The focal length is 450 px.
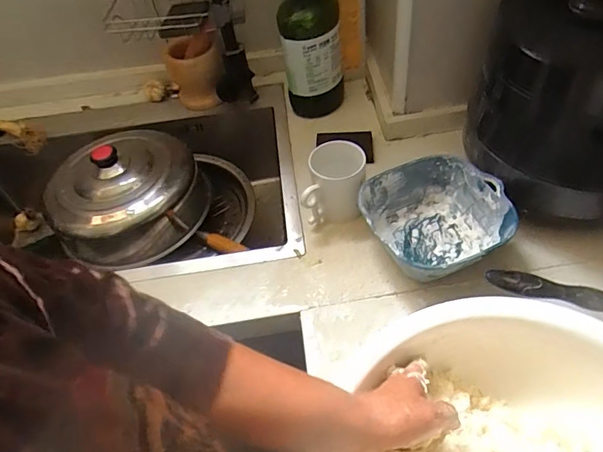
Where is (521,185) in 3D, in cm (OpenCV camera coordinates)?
(29.6, -5.5, 58.8)

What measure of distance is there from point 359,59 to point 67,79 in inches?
23.68

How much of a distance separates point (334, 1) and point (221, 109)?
0.299 meters

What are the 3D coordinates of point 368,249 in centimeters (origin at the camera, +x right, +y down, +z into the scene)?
(9.7, 3.4, 64.6)

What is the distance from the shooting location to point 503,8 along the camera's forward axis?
1.879 ft

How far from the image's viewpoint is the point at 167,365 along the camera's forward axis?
30.5cm

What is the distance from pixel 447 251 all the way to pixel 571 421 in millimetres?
258

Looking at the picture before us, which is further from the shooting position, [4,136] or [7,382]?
[4,136]

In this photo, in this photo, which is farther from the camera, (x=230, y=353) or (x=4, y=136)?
(x=4, y=136)

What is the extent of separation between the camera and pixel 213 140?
911 millimetres

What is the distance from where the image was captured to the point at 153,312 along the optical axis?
320mm

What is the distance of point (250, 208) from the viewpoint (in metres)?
0.841

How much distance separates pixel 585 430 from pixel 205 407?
1.249 ft

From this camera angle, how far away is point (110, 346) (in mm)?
291

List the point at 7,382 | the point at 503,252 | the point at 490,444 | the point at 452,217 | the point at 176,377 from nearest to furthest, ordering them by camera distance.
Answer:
the point at 7,382
the point at 176,377
the point at 490,444
the point at 503,252
the point at 452,217

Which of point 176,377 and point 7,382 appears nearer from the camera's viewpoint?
point 7,382

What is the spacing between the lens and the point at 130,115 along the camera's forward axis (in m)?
0.934

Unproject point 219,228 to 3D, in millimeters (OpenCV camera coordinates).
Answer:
(-152, 5, 849)

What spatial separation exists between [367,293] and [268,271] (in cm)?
14.6

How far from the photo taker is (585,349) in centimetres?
42.3

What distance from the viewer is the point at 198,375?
12.26 inches

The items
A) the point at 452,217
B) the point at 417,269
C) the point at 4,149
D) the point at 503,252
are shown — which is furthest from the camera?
the point at 4,149

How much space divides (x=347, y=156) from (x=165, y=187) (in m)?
0.319
